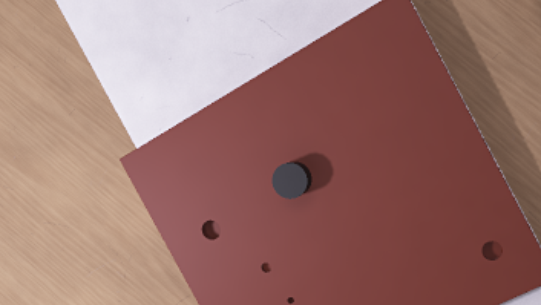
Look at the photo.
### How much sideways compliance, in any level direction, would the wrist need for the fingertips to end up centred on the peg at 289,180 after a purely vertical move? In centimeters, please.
6 centimeters

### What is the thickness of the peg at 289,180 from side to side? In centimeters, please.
2 centimeters

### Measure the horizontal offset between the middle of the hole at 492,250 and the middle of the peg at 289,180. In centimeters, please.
13 centimeters

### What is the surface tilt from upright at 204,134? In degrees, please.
90 deg

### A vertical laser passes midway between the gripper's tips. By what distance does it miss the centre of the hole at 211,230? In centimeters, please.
10 centimeters

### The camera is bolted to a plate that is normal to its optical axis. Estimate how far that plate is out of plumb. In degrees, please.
74 deg

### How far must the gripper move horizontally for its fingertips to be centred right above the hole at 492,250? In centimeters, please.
8 centimeters

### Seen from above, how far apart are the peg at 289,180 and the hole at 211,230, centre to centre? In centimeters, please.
7 centimeters

